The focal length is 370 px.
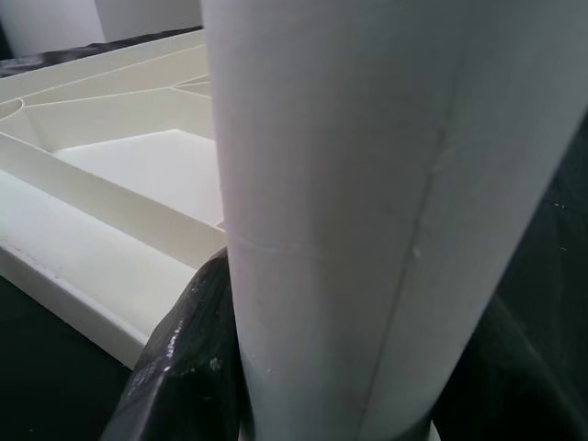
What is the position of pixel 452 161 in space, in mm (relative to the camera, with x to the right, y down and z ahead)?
(20, -7, 47)

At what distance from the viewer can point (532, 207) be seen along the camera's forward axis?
2.21 inches

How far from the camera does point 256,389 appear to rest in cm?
6.2

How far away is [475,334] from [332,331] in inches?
0.93

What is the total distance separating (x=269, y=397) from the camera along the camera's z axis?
0.06m

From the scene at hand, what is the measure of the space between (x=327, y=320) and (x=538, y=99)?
0.126ft

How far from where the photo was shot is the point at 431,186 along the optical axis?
0.160 feet

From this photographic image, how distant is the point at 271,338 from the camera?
2.19 inches

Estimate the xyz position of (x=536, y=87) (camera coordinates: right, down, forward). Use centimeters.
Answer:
(2.9, -1.5, 4.4)

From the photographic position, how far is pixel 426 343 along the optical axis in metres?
0.05

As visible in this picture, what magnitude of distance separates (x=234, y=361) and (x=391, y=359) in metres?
0.03

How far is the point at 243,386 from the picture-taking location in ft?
0.21

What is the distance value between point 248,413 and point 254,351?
15 mm

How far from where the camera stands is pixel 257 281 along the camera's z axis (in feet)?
0.18

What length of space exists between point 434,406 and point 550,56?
0.06 meters

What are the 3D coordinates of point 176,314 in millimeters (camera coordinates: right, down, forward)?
(-19, 17, 62)

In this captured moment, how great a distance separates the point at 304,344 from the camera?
0.05 m

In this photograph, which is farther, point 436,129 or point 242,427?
point 242,427

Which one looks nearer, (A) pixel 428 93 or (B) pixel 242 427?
(A) pixel 428 93

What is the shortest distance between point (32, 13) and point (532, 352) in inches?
41.60
